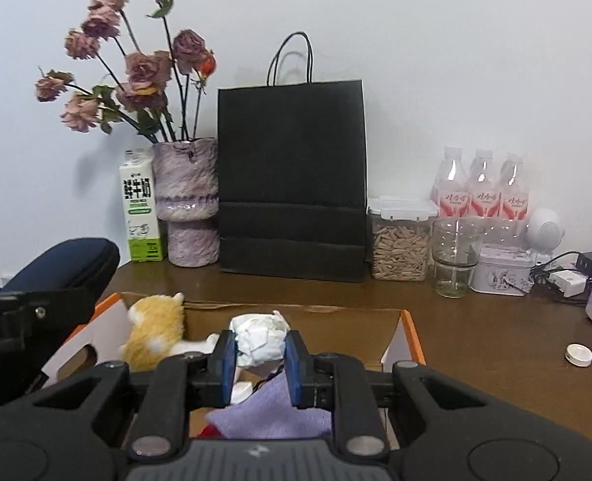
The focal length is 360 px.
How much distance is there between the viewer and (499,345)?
39.9 cm

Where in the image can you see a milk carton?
(142, 213)

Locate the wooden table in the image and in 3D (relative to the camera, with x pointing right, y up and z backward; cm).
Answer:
(480,340), at (24.0, -12.6, -41.4)

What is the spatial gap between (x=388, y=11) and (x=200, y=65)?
14.55 inches

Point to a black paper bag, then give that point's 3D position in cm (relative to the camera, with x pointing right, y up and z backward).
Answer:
[294,184], at (-0.2, 9.2, -59.4)

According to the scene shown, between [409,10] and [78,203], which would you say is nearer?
[409,10]

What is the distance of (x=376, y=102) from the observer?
629mm

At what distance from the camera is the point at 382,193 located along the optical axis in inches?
26.60

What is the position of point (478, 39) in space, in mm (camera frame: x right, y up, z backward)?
(351, 375, -544)

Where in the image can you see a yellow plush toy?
[157, 331]

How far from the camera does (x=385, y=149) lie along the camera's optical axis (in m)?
0.651

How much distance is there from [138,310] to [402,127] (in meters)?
0.539

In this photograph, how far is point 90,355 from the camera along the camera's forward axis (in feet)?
1.055

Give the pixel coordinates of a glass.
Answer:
(453,262)

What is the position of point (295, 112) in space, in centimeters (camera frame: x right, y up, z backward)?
(0.1, 20.6, -56.3)

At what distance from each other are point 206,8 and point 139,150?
0.339 meters

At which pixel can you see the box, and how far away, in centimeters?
[411, 331], 31.5 centimeters

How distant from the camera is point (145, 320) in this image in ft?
1.105

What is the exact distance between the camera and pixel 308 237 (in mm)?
609

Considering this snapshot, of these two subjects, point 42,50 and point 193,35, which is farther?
point 42,50

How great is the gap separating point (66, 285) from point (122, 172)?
582mm

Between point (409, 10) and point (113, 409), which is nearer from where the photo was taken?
point (113, 409)

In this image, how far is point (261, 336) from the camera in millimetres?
137
